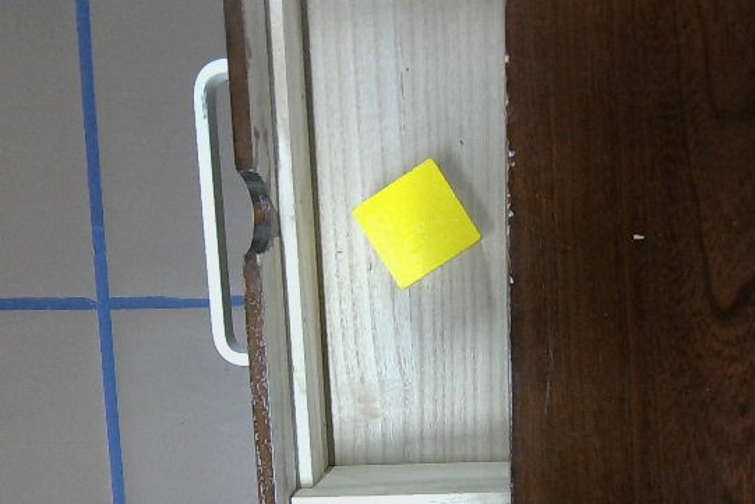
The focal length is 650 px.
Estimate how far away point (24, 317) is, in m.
0.521
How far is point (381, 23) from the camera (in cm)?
37.0
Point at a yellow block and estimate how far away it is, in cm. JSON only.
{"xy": [416, 224], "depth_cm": 33.4}
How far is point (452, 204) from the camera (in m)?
0.332
